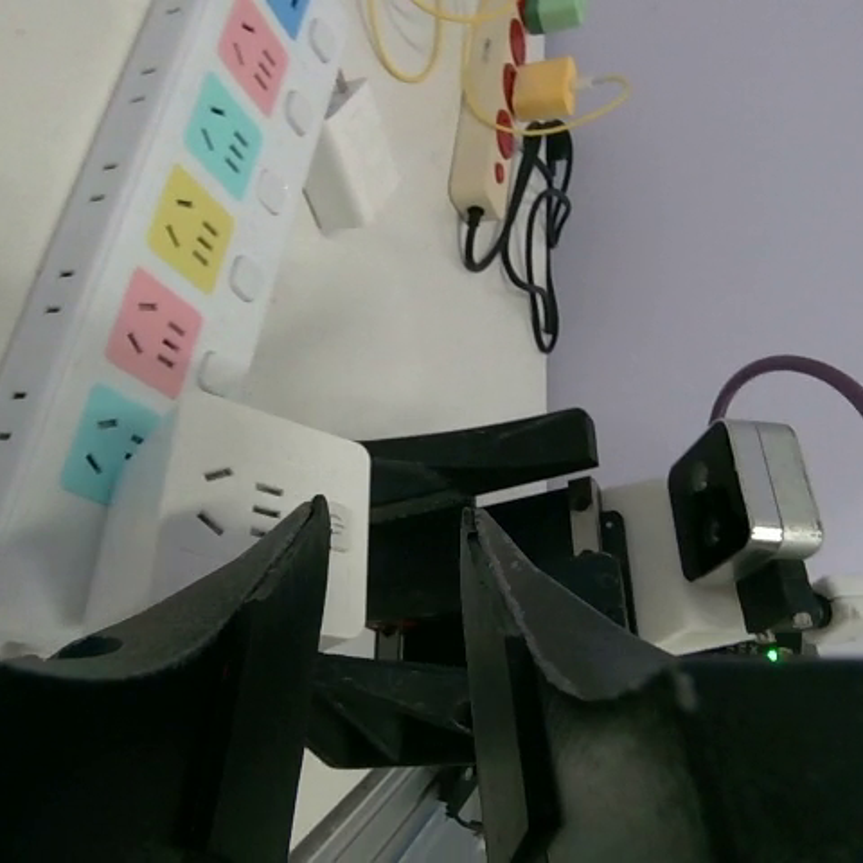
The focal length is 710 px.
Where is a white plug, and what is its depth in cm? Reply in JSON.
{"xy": [858, 603], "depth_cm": 19.4}
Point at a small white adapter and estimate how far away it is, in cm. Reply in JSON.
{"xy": [355, 178], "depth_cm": 34.6}
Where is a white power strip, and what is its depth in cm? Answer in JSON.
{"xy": [146, 306], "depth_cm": 23.2}
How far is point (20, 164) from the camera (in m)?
0.221
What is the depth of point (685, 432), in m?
0.785
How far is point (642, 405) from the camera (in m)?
0.802
